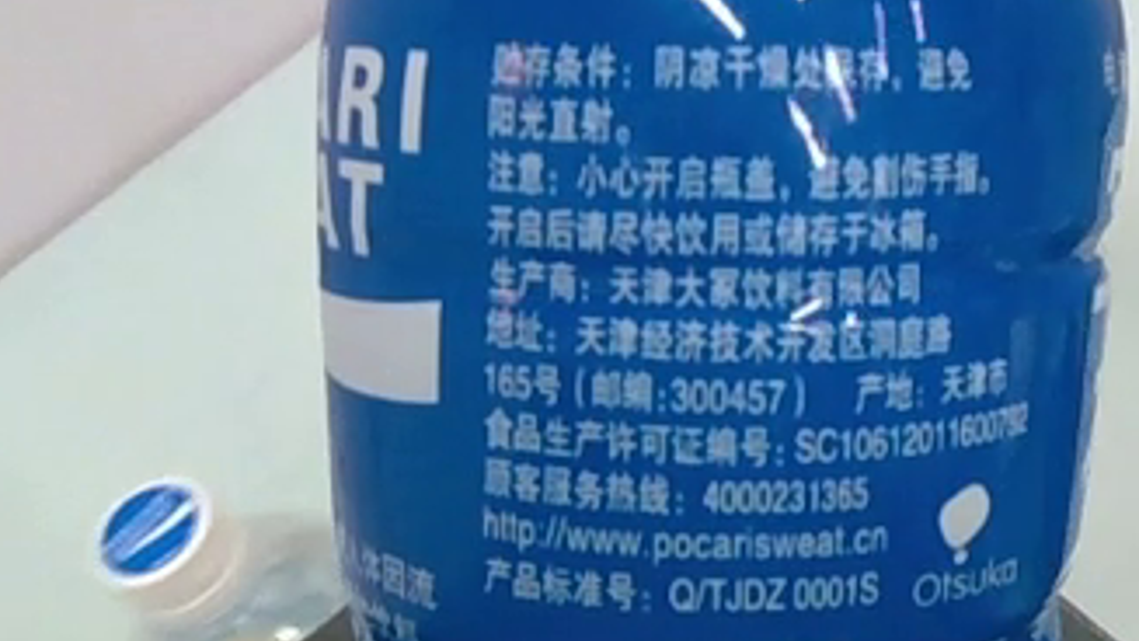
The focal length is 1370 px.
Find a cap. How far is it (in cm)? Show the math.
Position in the image: (168, 548)
Endpoints: (121, 498), (211, 595)
Span in the image = √((211 - 121)² + (595 - 498)²) = 132 px
Real span ≈ 3.2 cm
Depth = focal length · real span / span in the image = 1370 · 3.2 / 132 = 33.2 cm
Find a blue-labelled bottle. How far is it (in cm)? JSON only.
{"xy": [726, 78], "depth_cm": 8.0}
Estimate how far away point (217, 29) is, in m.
0.726
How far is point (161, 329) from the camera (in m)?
0.642
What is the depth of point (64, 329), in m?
0.656
